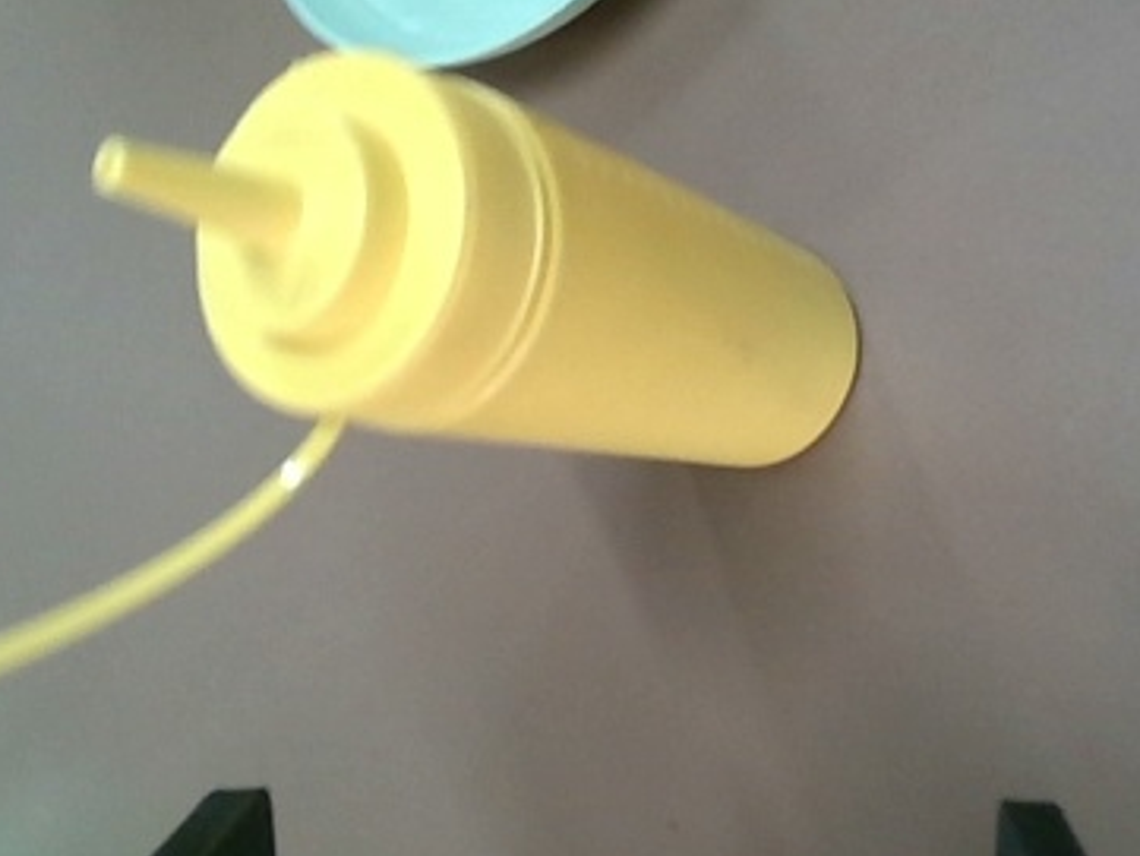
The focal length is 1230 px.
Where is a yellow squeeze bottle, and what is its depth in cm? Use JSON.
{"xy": [424, 260], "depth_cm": 19.0}
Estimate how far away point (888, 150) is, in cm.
33.3
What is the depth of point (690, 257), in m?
0.25
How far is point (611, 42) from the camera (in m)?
0.39
